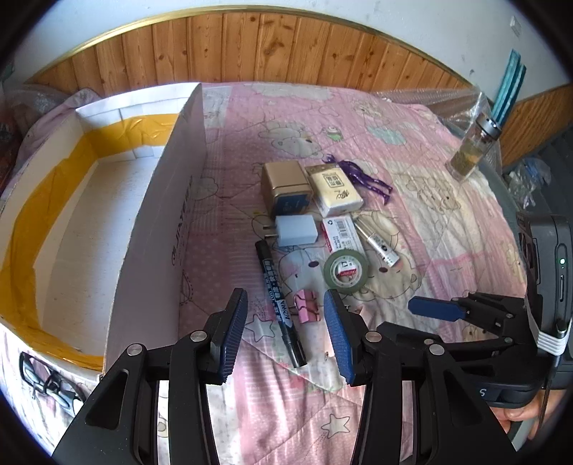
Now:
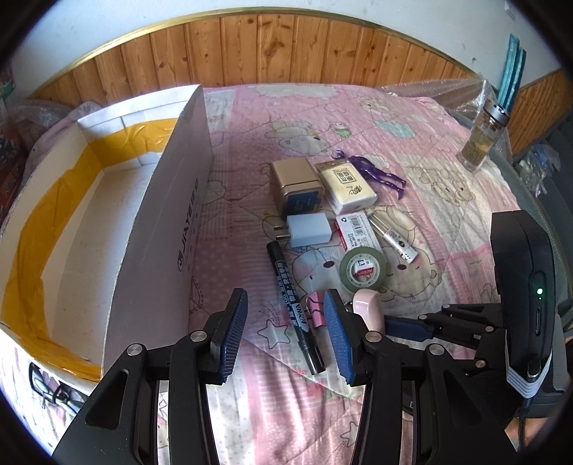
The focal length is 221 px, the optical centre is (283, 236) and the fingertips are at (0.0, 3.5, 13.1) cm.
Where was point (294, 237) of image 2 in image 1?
[282, 236]
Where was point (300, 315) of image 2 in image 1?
[284, 311]
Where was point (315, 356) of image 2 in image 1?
[297, 350]
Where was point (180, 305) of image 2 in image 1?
[172, 298]
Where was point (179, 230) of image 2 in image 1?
[174, 226]
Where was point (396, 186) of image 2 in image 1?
[382, 192]
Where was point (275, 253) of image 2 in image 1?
[263, 251]
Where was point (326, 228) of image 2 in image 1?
[312, 229]
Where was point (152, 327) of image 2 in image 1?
[146, 319]
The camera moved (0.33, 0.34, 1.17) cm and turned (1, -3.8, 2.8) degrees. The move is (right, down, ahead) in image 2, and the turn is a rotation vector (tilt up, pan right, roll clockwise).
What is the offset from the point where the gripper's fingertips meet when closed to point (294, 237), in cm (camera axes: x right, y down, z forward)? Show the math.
Same point in image 1: (282, 236)
Lens distortion: small
Without the rotation = (282, 236) rotated by (-1, 3.8, -2.8) degrees = (297, 240)
Shift in x = 297 − 294 = 3 px, too small to triangulate
Depth by eye ≈ 22.3 cm
Right of the camera = (x − centre x) × depth / focal length = (294 − 283) × 22.3 / 221 = 1.1 cm
Down from the camera = (y − centre y) × depth / focal length = (237 − 236) × 22.3 / 221 = 0.1 cm
From the fingertips = (right, down, depth) − fingertips = (1.1, 0.1, 22.3) − (0.0, 3.5, 13.1) = (1.1, -3.4, 9.2) cm
Between the fingers? no
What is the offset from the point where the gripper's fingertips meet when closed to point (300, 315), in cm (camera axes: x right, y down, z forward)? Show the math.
Same point in image 1: (284, 311)
Lens distortion: small
Without the rotation = (284, 311) rotated by (-1, 3.8, -2.8) degrees = (303, 315)
Shift in x = 303 − 300 = 3 px, too small to triangulate
Depth by eye ≈ 18.8 cm
Right of the camera ≈ 1.5 cm
Down from the camera ≈ 7.0 cm
From the fingertips = (right, down, depth) − fingertips = (1.5, 7.0, 18.8) − (0.0, 3.5, 13.1) = (1.5, 3.5, 5.7) cm
Between the fingers? no
